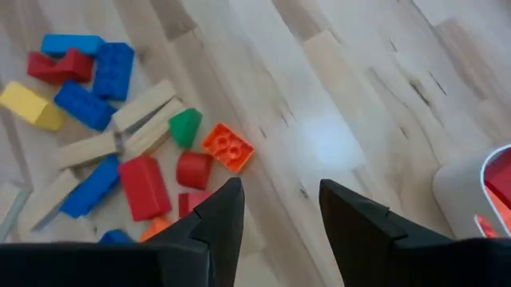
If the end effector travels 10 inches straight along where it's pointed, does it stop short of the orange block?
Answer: No.
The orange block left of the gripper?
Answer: Yes.
